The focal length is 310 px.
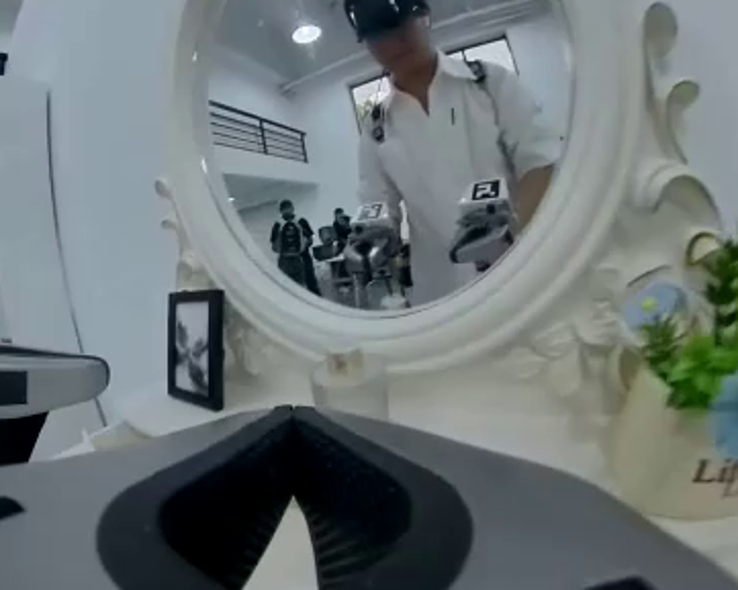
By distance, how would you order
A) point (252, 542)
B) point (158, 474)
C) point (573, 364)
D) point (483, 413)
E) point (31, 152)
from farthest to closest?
point (31, 152)
point (483, 413)
point (573, 364)
point (252, 542)
point (158, 474)

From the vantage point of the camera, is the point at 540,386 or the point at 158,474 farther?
the point at 540,386

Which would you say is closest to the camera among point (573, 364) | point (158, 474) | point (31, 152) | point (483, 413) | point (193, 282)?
point (158, 474)

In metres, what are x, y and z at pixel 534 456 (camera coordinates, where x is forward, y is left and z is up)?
(0.267, -0.155, -0.146)

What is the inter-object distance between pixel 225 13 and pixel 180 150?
0.791 ft

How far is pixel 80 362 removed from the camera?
0.125m

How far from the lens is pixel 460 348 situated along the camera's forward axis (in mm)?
309

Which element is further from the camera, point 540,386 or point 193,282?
point 193,282

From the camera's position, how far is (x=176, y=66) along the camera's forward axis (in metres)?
0.357

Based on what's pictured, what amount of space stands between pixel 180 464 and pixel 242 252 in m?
0.356

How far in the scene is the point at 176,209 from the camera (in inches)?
15.49

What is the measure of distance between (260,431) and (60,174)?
1.348m

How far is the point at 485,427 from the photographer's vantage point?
320 mm

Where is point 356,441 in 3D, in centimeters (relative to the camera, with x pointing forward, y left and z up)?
(8.6, 0.2, -4.2)

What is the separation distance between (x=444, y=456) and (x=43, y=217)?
1491mm

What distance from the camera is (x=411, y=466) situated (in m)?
0.075

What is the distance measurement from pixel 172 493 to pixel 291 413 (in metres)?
0.050

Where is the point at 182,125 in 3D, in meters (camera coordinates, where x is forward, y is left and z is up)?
(0.389, 0.288, 0.273)

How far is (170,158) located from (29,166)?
109.4cm

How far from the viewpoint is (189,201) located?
395 millimetres

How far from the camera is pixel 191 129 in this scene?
394mm

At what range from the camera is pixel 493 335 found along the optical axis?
0.981 ft

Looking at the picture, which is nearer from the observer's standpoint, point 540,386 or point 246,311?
point 540,386
